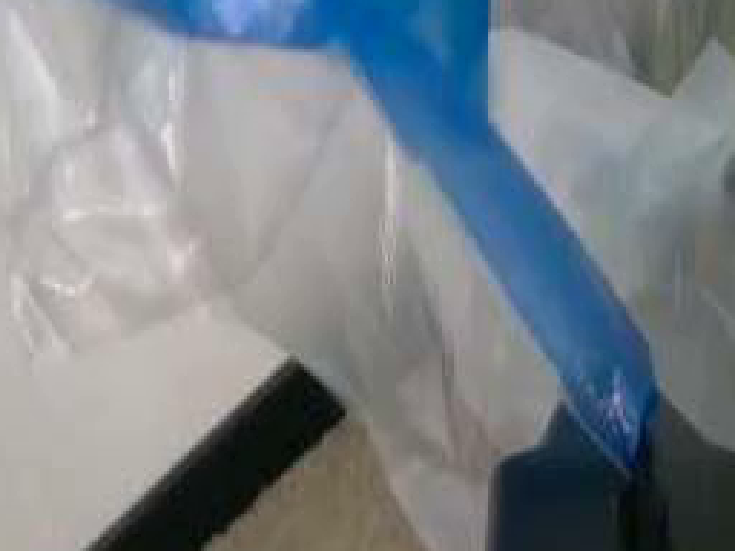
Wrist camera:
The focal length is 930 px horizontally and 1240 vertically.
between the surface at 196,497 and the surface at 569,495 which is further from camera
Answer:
surface at 196,497
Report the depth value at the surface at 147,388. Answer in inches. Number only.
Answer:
23.4
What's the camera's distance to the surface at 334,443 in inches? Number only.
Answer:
24.7
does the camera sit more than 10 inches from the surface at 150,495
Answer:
Yes.
